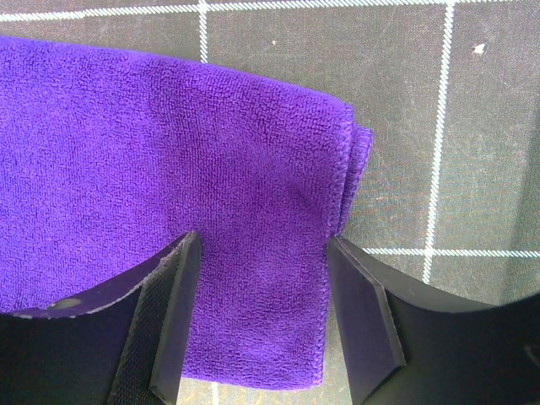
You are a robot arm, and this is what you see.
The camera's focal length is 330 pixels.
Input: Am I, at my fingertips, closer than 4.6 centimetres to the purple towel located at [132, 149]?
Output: No
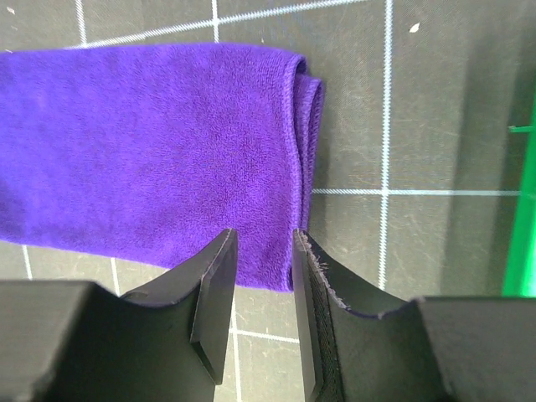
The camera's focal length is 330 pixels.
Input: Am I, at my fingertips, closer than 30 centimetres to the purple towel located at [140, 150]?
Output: Yes
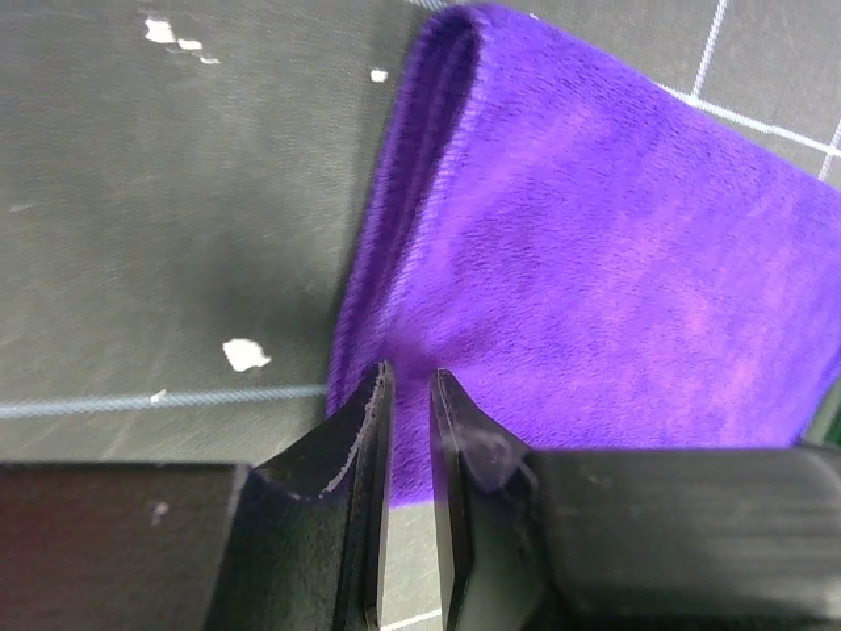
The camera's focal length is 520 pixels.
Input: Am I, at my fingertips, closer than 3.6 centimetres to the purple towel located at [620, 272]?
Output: No
